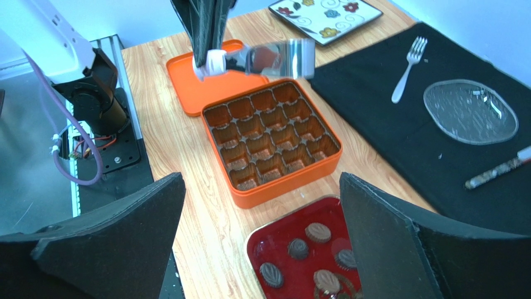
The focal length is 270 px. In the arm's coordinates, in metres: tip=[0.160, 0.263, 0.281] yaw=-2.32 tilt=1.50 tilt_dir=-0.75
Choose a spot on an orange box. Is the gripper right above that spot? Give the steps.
Orange box: at (297, 142)
Where the gripper would land: (264, 270)
Gap right in the picture ≈ 0.057 m
Gap up in the picture ≈ 0.195 m
Picture right, in the arm's axes = (cos(yaw), sin(yaw)) = (cos(-2.32), sin(-2.32)) = (-0.681, -0.732)
Picture up, in the arm's axes = (-sin(yaw), cos(yaw)) = (0.732, -0.681)
Move = gap right × picture right + gap up × picture up = 0.057 × (-0.681, -0.732) + 0.195 × (0.732, -0.681) = (0.104, -0.175) m
Target = tip + move = (0.160, 0.263) + (0.104, -0.175) = (0.264, 0.088) m
Distance to move = √(0.104² + (-0.175)²) = 0.204 m
Lined up (within 0.02 m)? 0.204 ≥ 0.02, so no
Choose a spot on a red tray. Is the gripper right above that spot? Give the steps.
Red tray: at (270, 239)
Where the gripper would land: (264, 270)
Gap right in the picture ≈ 0.009 m
Gap up in the picture ≈ 0.045 m
Picture right, in the arm's axes = (cos(yaw), sin(yaw)) = (cos(-2.32), sin(-2.32)) = (-0.681, -0.732)
Picture up, in the arm's axes = (-sin(yaw), cos(yaw)) = (0.732, -0.681)
Move = gap right × picture right + gap up × picture up = 0.009 × (-0.681, -0.732) + 0.045 × (0.732, -0.681) = (0.027, -0.037) m
Target = tip + move = (0.160, 0.263) + (0.027, -0.037) = (0.187, 0.226) m
Distance to move = √(0.027² + (-0.037)²) = 0.046 m
Lined up (within 0.02 m)? 0.046 ≥ 0.02, so no
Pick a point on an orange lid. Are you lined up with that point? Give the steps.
Orange lid: at (200, 94)
Where the gripper would land: (264, 270)
Gap right in the picture ≈ -0.131 m
Gap up in the picture ≈ 0.339 m
Picture right, in the arm's axes = (cos(yaw), sin(yaw)) = (cos(-2.32), sin(-2.32)) = (-0.681, -0.732)
Picture up, in the arm's axes = (-sin(yaw), cos(yaw)) = (0.732, -0.681)
Move = gap right × picture right + gap up × picture up = -0.131 × (-0.681, -0.732) + 0.339 × (0.732, -0.681) = (0.337, -0.135) m
Target = tip + move = (0.160, 0.263) + (0.337, -0.135) = (0.497, 0.128) m
Distance to move = √(0.337² + (-0.135)²) = 0.363 m
Lined up (within 0.02 m)? 0.363 ≥ 0.02, so no
